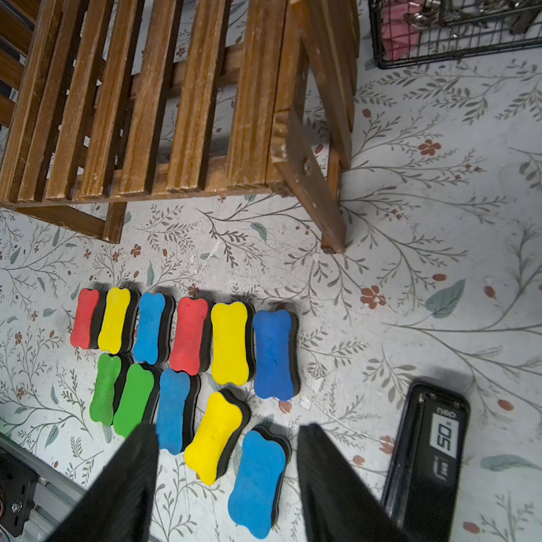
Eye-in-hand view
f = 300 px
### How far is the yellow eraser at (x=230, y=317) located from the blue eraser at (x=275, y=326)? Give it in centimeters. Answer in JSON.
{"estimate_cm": 4.7}

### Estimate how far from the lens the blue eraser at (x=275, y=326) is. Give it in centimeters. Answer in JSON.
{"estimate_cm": 27.0}

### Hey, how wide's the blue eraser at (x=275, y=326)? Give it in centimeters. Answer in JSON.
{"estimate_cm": 3.5}

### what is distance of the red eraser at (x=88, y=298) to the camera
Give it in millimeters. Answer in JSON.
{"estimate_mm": 394}

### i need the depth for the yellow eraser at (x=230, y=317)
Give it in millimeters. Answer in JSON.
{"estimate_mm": 295}

